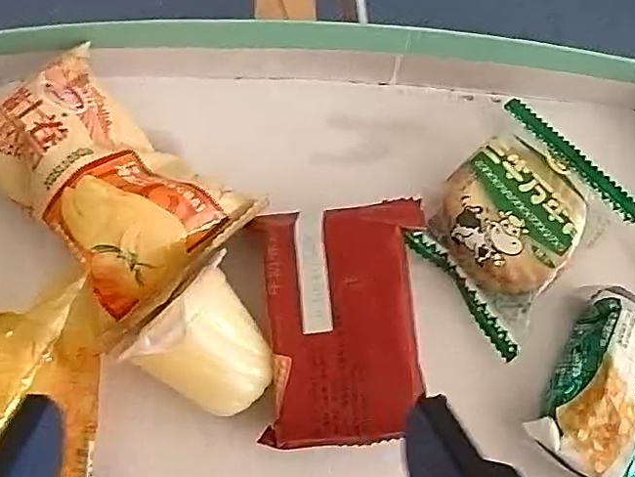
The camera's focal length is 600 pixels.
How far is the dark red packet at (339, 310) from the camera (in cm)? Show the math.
Physical size ≈ 6.7 cm
Edges: (335, 209), (345, 445)
Size in pixels = √((345 - 335)² + (445 - 209)²) = 236 px
Depth = focal length · physical size / size in pixels = 600 · 6.7 / 236 = 17.0 cm
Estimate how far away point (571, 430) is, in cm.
15.2
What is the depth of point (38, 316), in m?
0.155
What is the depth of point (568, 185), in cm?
17.8
